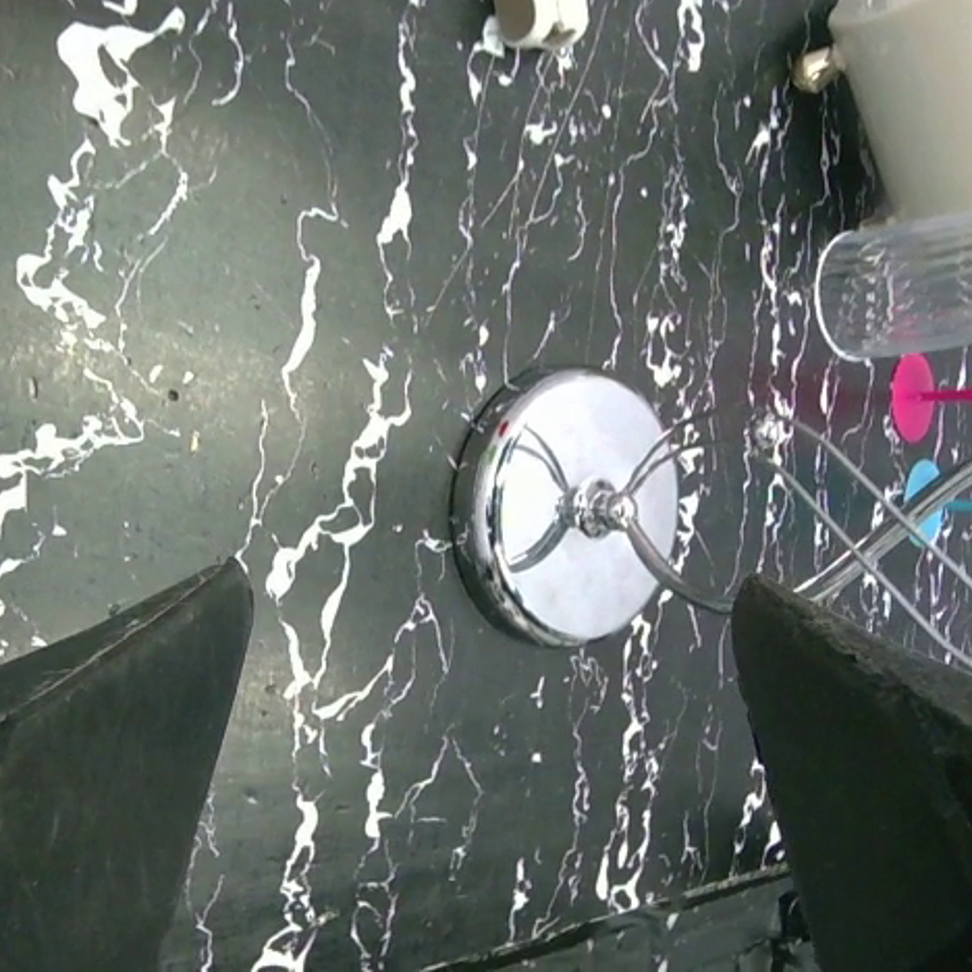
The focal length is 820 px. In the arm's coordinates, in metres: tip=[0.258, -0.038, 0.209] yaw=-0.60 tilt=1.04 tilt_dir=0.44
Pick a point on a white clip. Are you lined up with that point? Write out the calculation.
White clip: at (541, 7)
Where the gripper would land if it went straight down: (148, 518)
Error right in the picture ≈ 0.165 m
Error up in the picture ≈ 0.228 m
Picture right, in the arm's axes = (cos(yaw), sin(yaw)) = (cos(-0.60), sin(-0.60)) = (0.825, -0.565)
Picture up, in the arm's axes = (-sin(yaw), cos(yaw)) = (0.565, 0.825)
Move = error right * picture right + error up * picture up = 0.165 * (0.825, -0.565) + 0.228 * (0.565, 0.825) = (0.265, 0.095) m
Goal = tip + move = (0.258, -0.038) + (0.265, 0.095) = (0.523, 0.057) m
Distance to move = sqrt(0.265^2 + 0.095^2) = 0.282 m
Lined up (within 0.02 m)? 0.282 >= 0.02, so no
